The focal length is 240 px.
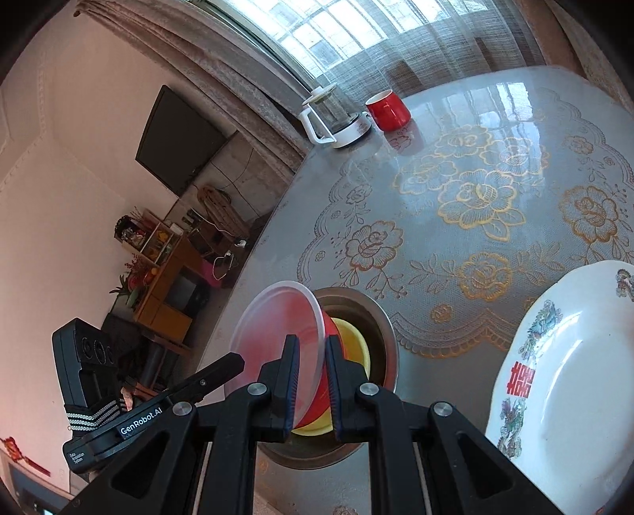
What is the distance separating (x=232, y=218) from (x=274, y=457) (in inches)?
76.22

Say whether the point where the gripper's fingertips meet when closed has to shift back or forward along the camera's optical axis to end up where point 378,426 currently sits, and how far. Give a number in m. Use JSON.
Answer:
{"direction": "back", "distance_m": 0.068}

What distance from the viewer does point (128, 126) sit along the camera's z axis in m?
1.322

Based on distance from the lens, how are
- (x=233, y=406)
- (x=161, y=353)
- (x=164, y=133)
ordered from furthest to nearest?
(x=161, y=353)
(x=164, y=133)
(x=233, y=406)

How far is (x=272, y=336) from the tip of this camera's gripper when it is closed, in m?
0.073

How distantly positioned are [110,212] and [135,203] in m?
0.398

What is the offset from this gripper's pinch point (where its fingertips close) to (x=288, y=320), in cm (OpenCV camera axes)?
(-1.9, -0.3, 5.6)

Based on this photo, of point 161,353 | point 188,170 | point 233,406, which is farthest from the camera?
point 161,353

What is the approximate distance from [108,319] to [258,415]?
124.79 inches

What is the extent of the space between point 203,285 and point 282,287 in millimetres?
3015

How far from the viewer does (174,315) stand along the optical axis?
7.965 ft

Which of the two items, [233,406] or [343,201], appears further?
[343,201]

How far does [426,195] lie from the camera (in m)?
0.305

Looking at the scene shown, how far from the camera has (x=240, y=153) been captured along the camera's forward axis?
4.560 feet

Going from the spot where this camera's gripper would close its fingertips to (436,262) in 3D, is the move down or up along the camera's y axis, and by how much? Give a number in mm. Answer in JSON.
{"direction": "up", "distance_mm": 53}

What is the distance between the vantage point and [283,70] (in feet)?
2.530

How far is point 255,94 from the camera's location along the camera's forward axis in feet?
2.687

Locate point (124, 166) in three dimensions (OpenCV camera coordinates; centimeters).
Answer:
(-196.1, -115.7, 179.0)

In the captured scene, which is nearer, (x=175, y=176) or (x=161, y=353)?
(x=175, y=176)

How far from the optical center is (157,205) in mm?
2274

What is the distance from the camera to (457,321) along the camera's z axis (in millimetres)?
191

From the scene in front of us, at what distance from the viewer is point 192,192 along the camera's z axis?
1869 millimetres

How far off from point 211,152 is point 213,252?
107.6 centimetres

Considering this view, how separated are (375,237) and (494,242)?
0.164 meters

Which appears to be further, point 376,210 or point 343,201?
point 343,201

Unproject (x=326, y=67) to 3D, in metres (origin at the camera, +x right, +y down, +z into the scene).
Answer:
(0.062, -0.901, 0.758)

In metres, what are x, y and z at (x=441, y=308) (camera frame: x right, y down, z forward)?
(0.125, 0.030, 0.210)
